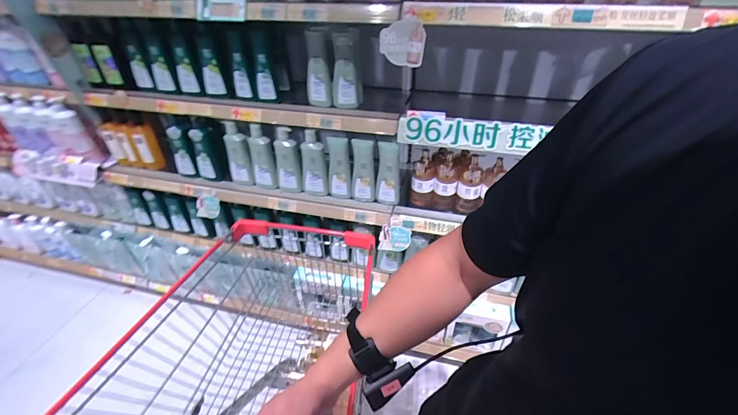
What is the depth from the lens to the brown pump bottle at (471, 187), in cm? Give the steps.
Opposite edges: (472, 154), (468, 213)
True size parallel to the image plane: about 19.3 cm
Apparent size = sqrt((472 - 468)^2 + (213 - 154)^2) = 59 px
Focal length: about 340 px
Depth = focal length * true size / apparent size = 340 * 19.3 / 59 = 111.2 cm
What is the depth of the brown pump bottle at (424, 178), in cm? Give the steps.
Opposite edges: (426, 148), (419, 207)
True size parallel to the image plane: about 19.6 cm
Apparent size = sqrt((426 - 419)^2 + (207 - 148)^2) = 59 px
Depth = focal length * true size / apparent size = 340 * 19.6 / 59 = 112.9 cm
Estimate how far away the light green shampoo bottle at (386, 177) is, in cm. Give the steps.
Opposite edges: (389, 142), (387, 204)
True size parallel to the image plane: about 20.5 cm
Apparent size = sqrt((389 - 387)^2 + (204 - 142)^2) = 62 px
Depth = focal length * true size / apparent size = 340 * 20.5 / 62 = 112.4 cm
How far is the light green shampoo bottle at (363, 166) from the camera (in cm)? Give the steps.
Opposite edges: (362, 139), (363, 201)
True size parallel to the image plane: about 20.6 cm
Apparent size = sqrt((363 - 362)^2 + (201 - 139)^2) = 62 px
Depth = focal length * true size / apparent size = 340 * 20.6 / 62 = 113.0 cm
